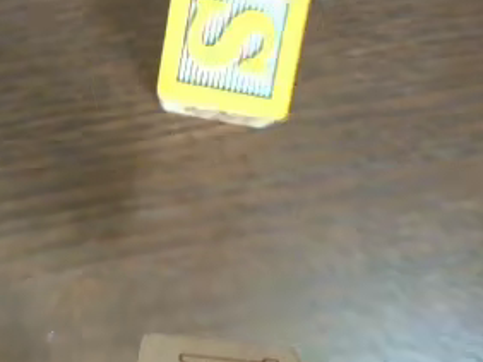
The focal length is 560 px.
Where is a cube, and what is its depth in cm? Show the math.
Position in the image: (238, 9)
Opposite edges: (167, 32), (298, 57)
Span in the image = sqrt((298 - 167)^2 + (57 - 32)^2) = 133 px
Real span: about 2.9 cm
Depth = focal length * real span / span in the image = 560 * 2.9 / 133 = 12.2 cm
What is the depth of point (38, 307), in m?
0.163
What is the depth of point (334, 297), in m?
0.163
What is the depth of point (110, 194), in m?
0.158
